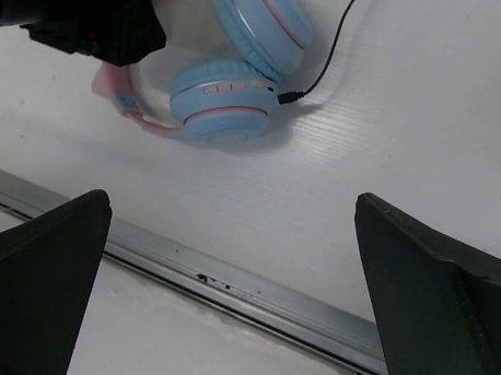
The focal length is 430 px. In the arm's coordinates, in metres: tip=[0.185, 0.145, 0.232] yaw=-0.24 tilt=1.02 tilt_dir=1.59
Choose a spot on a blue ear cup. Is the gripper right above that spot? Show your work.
Blue ear cup: at (223, 102)
Going straight down, the gripper lands at: (345, 194)
Offset right in the image ≈ -0.076 m
Offset up in the image ≈ 0.069 m
Image right, in the arm's axes = (cos(yaw), sin(yaw)) = (cos(-0.24), sin(-0.24)) = (0.971, -0.238)
Image up, in the arm's axes = (-sin(yaw), cos(yaw)) = (0.238, 0.971)
Move = offset right * image right + offset up * image up = -0.076 * (0.971, -0.238) + 0.069 * (0.238, 0.971) = (-0.057, 0.085) m
Goal = tip + move = (0.185, 0.145) + (-0.057, 0.085) = (0.128, 0.230) m
Length of the move = sqrt((-0.057)^2 + 0.085^2) = 0.102 m
Lined up (within 0.02 m)? 0.102 >= 0.02, so no
